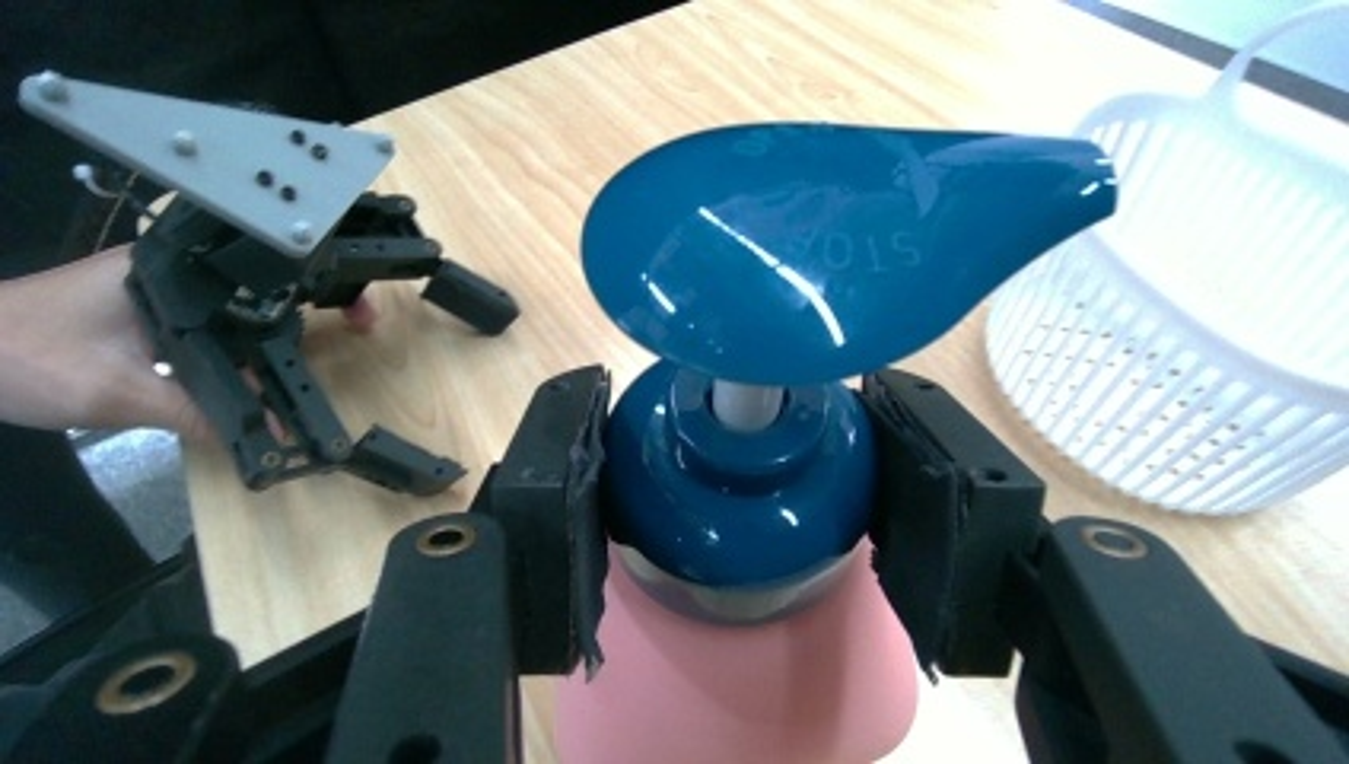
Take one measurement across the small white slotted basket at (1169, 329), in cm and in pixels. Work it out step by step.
Real size: about 15.4 cm
Opposite edges: (1167, 97), (1167, 504)
Size in pixels = 504 - 97 = 407 px
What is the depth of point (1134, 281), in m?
0.202
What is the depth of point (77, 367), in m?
0.239
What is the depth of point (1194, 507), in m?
0.245
